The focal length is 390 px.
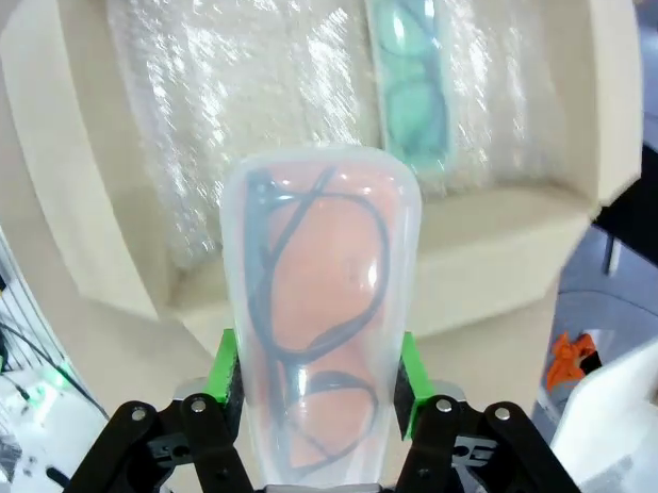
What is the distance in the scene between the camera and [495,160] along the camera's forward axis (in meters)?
0.33

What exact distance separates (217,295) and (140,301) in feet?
0.19

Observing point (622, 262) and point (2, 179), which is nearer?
point (2, 179)

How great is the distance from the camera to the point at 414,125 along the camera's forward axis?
29.2 cm

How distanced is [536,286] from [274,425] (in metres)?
0.32

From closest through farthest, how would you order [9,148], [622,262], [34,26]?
[34,26] < [9,148] < [622,262]

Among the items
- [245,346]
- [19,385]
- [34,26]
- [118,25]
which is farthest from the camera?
[19,385]

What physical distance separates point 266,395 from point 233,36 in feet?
0.85

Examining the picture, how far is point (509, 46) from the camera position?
0.29 meters

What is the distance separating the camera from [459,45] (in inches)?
11.24

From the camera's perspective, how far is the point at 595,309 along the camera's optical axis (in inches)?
69.60

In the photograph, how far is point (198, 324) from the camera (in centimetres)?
26.4

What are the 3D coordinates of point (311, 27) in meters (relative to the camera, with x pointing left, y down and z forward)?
(0.014, -0.173, 0.270)

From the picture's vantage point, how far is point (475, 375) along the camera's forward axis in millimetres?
463

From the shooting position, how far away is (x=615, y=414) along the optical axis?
64.6 cm

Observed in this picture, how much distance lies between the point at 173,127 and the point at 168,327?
0.20 metres

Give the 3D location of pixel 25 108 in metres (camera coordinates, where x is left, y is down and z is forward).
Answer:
(0.206, -0.096, 0.190)

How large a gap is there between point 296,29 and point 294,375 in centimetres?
25.9

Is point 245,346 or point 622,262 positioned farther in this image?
point 622,262

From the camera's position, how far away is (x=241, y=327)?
0.395ft

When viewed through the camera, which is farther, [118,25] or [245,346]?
[118,25]

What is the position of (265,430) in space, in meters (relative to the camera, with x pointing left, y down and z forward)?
(0.023, 0.068, 0.130)

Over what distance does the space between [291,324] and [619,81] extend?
34.4 cm
